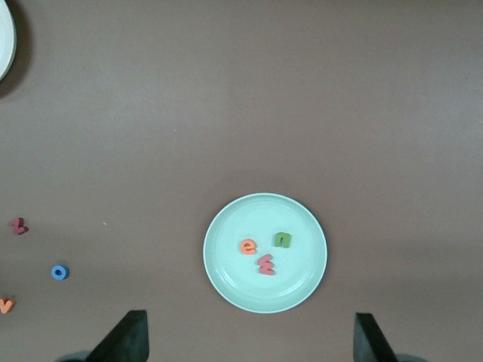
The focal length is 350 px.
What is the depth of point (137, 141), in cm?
57.0
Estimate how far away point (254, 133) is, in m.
0.56
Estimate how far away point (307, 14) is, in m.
0.54
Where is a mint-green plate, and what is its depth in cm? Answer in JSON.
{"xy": [258, 216], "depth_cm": 57.2}
